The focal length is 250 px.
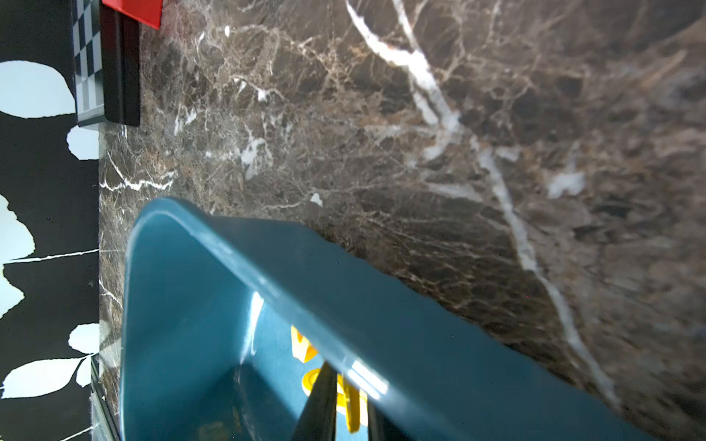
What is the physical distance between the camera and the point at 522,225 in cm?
8.2

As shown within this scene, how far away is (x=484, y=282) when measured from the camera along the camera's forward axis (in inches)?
3.52

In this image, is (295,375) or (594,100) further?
(295,375)

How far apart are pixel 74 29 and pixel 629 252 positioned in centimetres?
52.9

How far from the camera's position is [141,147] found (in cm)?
28.0

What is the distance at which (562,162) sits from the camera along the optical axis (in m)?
0.075

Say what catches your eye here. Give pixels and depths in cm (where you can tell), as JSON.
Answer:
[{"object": "teal storage box", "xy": [183, 305], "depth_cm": 13.1}, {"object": "yellow clothespins", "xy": [353, 411]}, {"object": "red block", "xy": [134, 11]}, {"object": "checkerboard", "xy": [87, 57], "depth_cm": 27.5}]

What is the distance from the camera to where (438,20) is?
9.3 centimetres

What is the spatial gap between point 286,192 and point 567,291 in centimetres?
13.1

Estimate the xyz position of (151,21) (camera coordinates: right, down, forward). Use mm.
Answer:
(-182, -175, 227)

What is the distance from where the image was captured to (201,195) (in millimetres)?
206

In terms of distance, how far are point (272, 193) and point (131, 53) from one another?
263mm

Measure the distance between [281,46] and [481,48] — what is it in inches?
4.25

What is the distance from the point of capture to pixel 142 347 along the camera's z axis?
12.5 centimetres

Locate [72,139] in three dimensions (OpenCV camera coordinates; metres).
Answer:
(-0.457, -0.135, 0.408)

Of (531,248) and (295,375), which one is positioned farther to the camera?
(295,375)

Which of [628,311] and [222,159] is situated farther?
[222,159]

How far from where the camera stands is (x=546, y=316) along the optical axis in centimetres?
7.9
